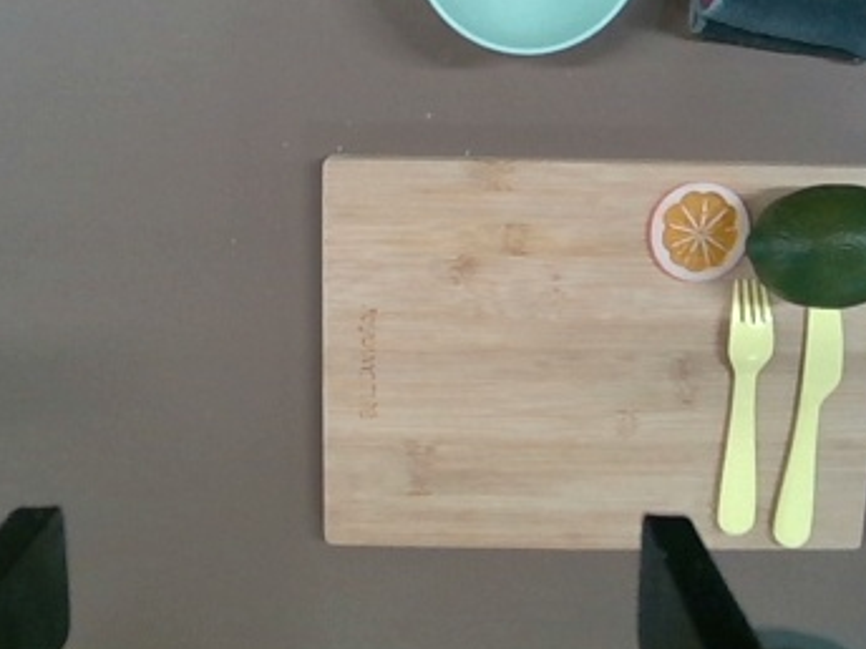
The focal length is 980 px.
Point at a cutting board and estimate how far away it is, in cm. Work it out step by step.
Pixel: (529, 386)
Endpoints: (606, 546), (611, 164)
Size in the image = √((611 − 606)² + (546 − 164)²) = 382 px
Physical size ≈ 23.8 cm
Depth = focal length × physical size / size in the image = 980 × 23.8 / 382 = 61.1 cm
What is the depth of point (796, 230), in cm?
51.1
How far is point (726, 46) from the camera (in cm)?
55.6
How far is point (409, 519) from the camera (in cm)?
59.5
